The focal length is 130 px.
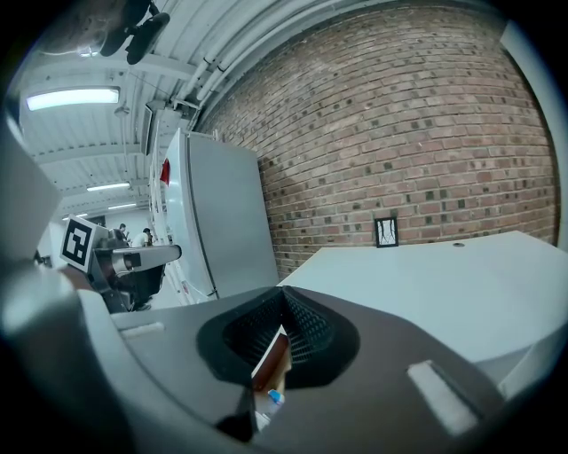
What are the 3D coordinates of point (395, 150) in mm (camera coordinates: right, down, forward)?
(540, -346, 495)

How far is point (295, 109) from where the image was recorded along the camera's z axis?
0.75 meters

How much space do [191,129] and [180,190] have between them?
1.79 metres

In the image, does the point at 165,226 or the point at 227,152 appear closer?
the point at 227,152

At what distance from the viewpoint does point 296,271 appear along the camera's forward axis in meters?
0.57

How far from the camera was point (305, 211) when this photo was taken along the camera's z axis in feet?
2.79

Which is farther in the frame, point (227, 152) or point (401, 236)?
point (227, 152)

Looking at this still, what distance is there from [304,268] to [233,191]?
579 mm

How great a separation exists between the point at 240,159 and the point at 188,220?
507 millimetres

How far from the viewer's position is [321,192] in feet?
2.52

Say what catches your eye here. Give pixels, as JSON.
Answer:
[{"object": "blue cap", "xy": [275, 398]}, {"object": "brick wall", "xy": [400, 133]}]

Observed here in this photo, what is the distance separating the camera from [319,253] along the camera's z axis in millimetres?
738

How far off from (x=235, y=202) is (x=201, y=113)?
2.00 m

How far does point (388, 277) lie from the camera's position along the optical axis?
1.199ft

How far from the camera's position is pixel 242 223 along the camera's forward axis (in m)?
0.79

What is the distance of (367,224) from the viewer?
2.115ft

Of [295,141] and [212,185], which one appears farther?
[295,141]

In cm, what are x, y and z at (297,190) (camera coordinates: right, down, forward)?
(8.7, -20.4, 85.9)
